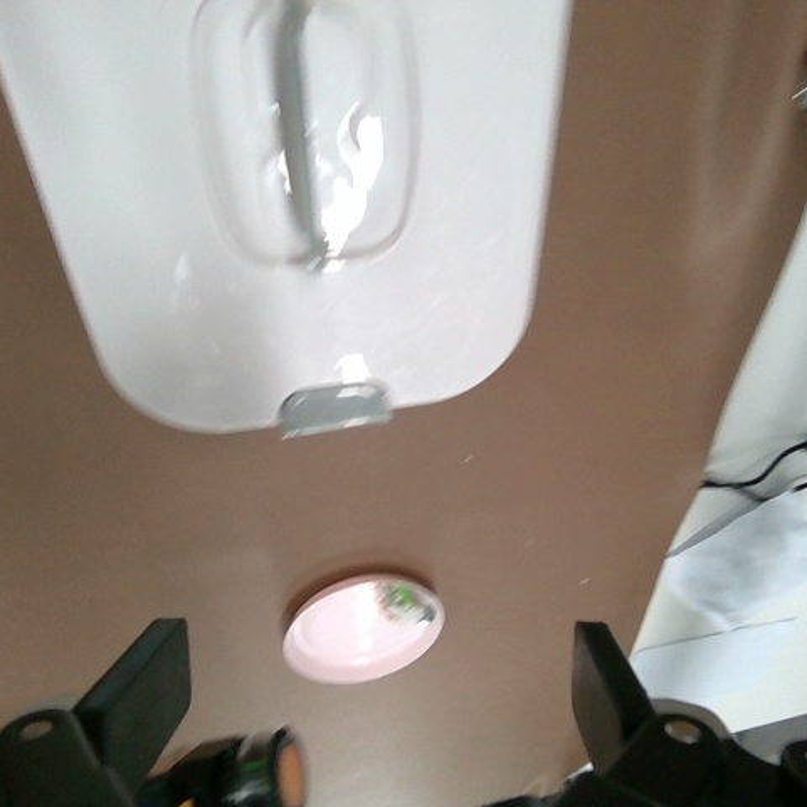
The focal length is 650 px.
To point the jaws dead-on at the switch at pixel [261, 775], how much should they move horizontally and vertically in the gripper's own frame? (in centimetres) Centering the claw on the switch at pixel [261, 775] means moving it 5.6 cm to the left and 9.5 cm down.
What's the approach-axis offset to the switch at pixel [261, 775] from the fingertips? (in centimetres) The approach-axis offset between the TCP and the switch at pixel [261, 775] is 9.2 cm.
